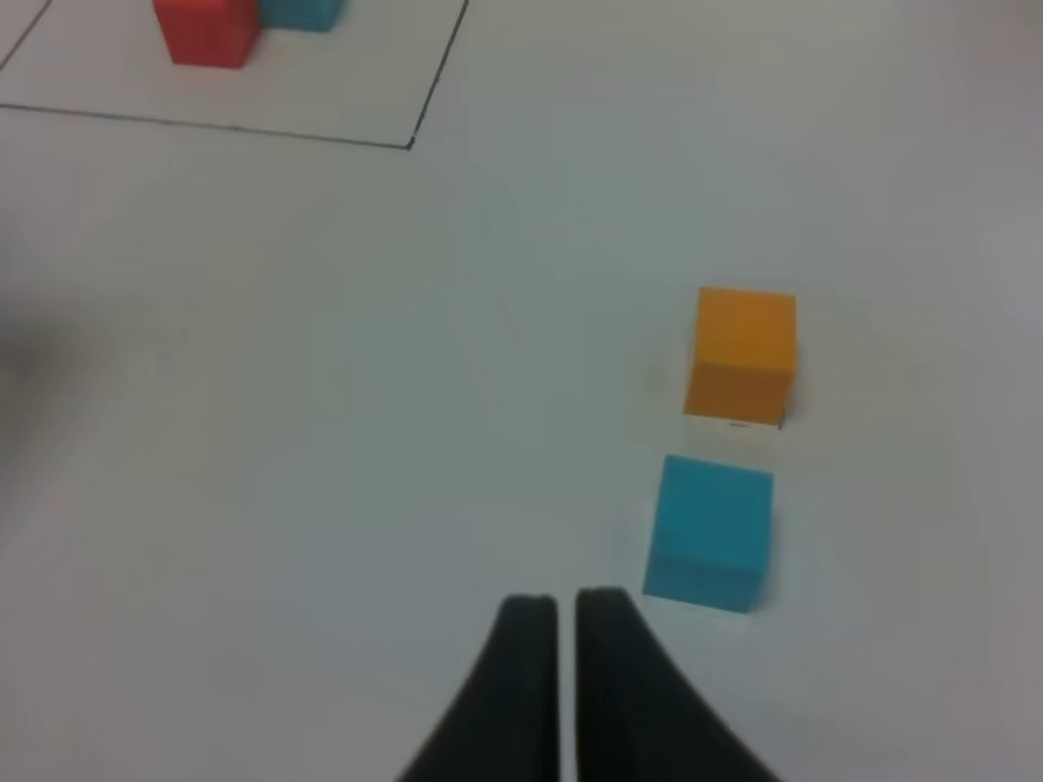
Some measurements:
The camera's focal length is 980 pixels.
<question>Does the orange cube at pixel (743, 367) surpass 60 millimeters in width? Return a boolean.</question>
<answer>False</answer>
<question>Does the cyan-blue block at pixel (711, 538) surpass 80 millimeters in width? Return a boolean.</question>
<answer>False</answer>
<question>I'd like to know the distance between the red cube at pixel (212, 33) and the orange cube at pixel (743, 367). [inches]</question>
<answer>13.6 inches</answer>
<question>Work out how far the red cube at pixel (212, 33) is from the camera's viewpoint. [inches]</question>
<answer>21.1 inches</answer>
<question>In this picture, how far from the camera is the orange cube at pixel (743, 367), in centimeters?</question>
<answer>39.3 centimeters</answer>
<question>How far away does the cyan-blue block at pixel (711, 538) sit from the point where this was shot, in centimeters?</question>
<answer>35.0 centimeters</answer>
